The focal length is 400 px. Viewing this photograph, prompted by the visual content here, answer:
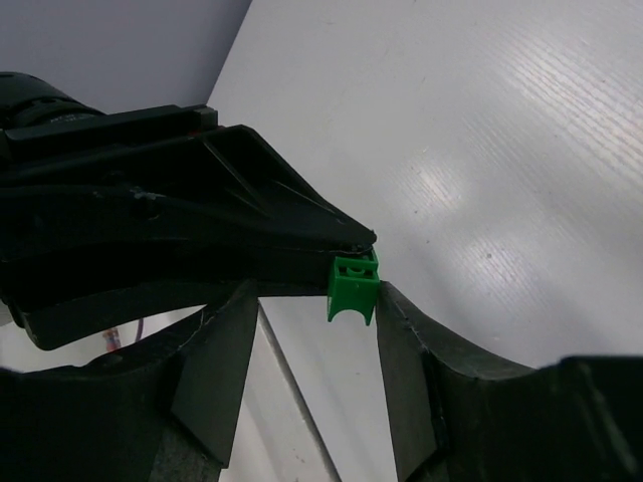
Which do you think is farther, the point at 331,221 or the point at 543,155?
the point at 543,155

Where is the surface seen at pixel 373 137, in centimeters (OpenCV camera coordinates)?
(4.9, -11.5, 44.5)

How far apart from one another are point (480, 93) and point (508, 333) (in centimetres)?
21.4

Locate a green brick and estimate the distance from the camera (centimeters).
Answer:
[354, 287], 14.1 centimeters

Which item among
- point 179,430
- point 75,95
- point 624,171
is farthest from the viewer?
point 75,95

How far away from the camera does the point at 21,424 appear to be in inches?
1.63

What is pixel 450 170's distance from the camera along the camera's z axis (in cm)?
37.6

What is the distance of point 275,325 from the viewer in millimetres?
574

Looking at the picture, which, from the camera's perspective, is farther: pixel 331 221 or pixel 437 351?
pixel 331 221

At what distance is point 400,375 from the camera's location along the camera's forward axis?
0.302 feet

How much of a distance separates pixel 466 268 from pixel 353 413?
22.6 cm

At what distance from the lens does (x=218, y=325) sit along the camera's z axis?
0.100 m

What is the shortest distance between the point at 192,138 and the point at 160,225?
0.136 feet

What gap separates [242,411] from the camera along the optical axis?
0.636 m

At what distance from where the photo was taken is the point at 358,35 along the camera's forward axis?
0.461m

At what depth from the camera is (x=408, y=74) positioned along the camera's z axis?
411 mm

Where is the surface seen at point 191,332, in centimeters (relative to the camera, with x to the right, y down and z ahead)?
(-3.2, 2.2, 9.2)

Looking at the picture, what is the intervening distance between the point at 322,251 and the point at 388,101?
330 mm
